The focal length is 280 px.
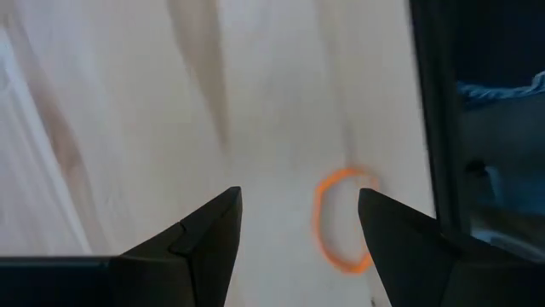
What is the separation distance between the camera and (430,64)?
0.17 meters

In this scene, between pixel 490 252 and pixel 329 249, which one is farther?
pixel 329 249

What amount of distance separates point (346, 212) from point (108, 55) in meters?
0.17

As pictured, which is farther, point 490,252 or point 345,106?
point 345,106

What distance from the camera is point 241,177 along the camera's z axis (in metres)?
0.17

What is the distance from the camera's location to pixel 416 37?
0.530ft

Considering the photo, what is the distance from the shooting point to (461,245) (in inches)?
2.47

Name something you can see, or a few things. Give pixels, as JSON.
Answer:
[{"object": "orange band", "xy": [341, 219]}]

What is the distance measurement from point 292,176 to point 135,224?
107 mm

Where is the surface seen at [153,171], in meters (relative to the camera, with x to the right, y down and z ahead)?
(-0.076, 0.010, 0.173)

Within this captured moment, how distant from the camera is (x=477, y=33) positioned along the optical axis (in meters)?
0.16

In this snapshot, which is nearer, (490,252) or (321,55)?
(490,252)

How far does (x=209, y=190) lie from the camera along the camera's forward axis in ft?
0.58

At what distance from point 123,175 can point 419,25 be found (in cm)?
20.2

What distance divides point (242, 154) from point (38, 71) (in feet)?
0.42

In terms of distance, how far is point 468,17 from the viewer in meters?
0.16

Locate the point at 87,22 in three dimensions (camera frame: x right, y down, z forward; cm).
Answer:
(-10.7, -7.6, 15.6)

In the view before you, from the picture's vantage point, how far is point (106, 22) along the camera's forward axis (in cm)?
15.7
